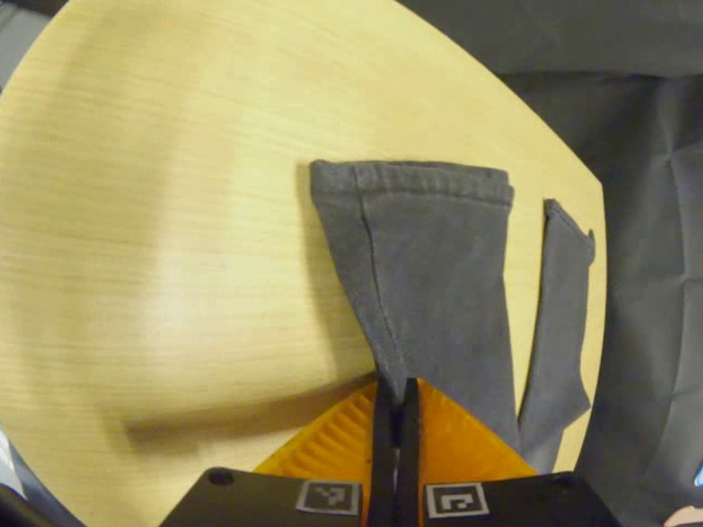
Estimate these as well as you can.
Input: What's the distance from my viewpoint to the jeans @ (x=419, y=284)? No need to be exact.
Output: 19 centimeters
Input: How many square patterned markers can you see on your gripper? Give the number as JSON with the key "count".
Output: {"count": 2}
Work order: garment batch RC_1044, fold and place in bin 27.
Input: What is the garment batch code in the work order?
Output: RC_1044
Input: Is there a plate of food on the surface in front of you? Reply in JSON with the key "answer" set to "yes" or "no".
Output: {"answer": "no"}
Input: Estimate how far from the lens point (x=370, y=398) is. No need to be exact.
Output: 13 centimeters
Input: Do you think point (x=95, y=168) or point (x=359, y=318) is closer to the camera?
Output: Point (x=95, y=168)
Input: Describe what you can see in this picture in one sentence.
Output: A gripper with orange and black fingers is at a dark grey garment lying on a pale wooden tabletop with a curved edge, with dark fabric beyond the table.
Input: Report the depth value at point (x=147, y=393). No need to be exact.
Output: 11 centimeters
